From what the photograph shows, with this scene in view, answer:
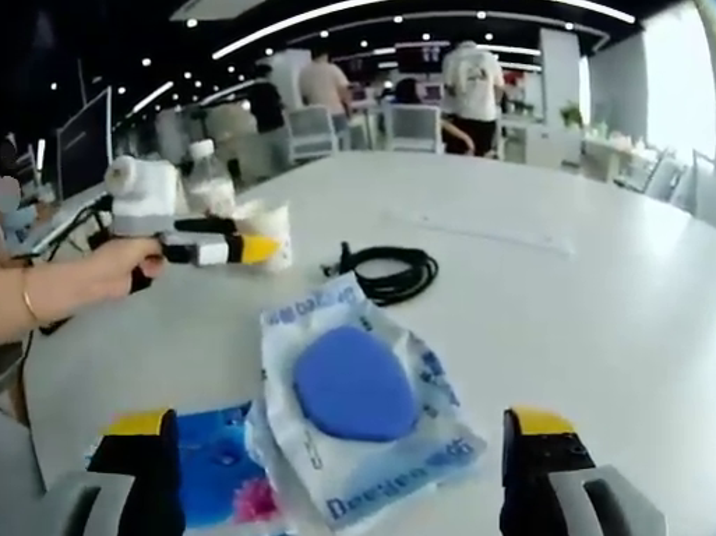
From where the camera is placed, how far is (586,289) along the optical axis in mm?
271

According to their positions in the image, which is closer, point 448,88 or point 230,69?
point 448,88

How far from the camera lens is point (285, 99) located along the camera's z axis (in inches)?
117.53

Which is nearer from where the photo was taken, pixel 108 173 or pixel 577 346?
pixel 108 173

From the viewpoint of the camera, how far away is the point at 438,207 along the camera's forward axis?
49.8cm

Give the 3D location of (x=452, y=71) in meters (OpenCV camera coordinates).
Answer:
(0.840, -1.695, 2.057)

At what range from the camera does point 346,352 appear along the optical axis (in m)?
0.223

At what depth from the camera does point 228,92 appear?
4.005 m

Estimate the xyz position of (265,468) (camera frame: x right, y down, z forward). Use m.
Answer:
(-0.047, 0.105, 0.124)

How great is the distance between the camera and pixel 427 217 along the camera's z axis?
0.465m

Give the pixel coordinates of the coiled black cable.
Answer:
(388, 275)

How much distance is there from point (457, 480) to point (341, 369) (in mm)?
115

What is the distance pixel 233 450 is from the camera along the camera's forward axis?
13.4cm

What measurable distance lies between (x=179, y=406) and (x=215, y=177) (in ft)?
0.948

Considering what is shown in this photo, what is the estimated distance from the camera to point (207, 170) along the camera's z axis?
344 millimetres

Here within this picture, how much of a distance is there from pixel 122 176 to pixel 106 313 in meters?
0.255

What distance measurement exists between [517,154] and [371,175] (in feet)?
8.293

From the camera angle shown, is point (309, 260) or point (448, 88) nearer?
point (309, 260)
